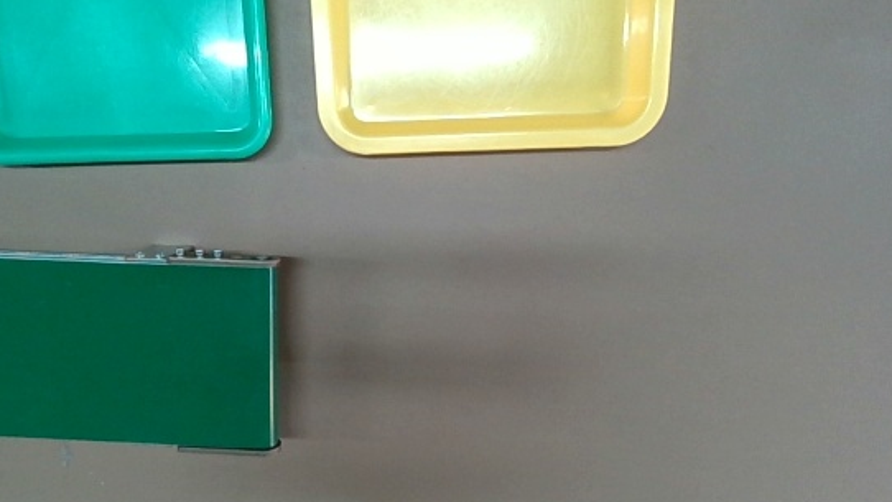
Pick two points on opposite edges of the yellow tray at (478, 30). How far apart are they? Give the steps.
Physical size ≈ 26.7 cm
Opposite edges: (313, 31), (670, 31)
Apparent size = 670 - 313 = 357 px
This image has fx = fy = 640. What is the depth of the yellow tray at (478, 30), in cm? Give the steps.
Distance from the camera = focal length × physical size / apparent size = 640 × 26.7 / 357 = 47.9 cm
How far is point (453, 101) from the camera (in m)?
0.508
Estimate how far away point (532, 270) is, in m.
0.538
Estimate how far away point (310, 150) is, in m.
0.519
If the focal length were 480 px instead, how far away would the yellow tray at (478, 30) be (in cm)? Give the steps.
Distance from the camera = focal length × physical size / apparent size = 480 × 26.7 / 357 = 35.9 cm
